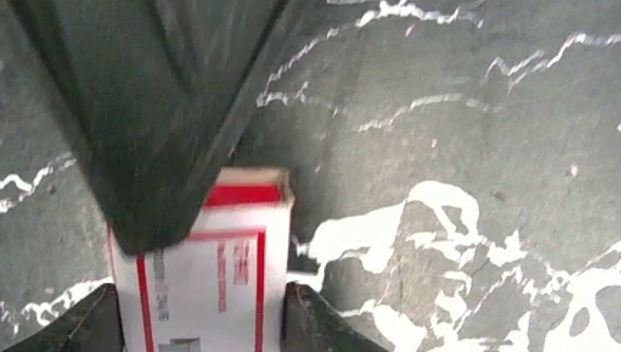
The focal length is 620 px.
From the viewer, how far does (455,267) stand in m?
0.182

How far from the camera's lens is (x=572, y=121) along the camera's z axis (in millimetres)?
184

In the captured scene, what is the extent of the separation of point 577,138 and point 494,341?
0.061 metres

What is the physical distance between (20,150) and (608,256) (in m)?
0.174

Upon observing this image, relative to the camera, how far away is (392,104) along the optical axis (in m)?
0.183

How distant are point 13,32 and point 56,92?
1.2 centimetres

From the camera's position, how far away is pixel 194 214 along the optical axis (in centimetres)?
11.5

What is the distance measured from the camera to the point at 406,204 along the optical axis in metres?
0.183

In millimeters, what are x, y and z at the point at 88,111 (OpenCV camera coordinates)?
(-37, -11, 102)

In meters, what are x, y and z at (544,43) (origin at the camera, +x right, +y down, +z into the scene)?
(0.064, -0.036, 0.185)

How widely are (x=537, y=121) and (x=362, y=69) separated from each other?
2.00 inches

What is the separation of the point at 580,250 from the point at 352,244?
63 mm

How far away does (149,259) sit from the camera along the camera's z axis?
0.424ft

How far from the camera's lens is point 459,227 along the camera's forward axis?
0.183 metres

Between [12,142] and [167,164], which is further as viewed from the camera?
[12,142]

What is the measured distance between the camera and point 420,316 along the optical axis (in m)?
0.182

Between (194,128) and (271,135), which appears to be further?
(271,135)

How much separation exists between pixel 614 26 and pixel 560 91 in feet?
0.074

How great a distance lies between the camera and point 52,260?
0.592 feet

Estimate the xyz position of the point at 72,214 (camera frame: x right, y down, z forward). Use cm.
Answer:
(-7.2, 1.2, 18.1)
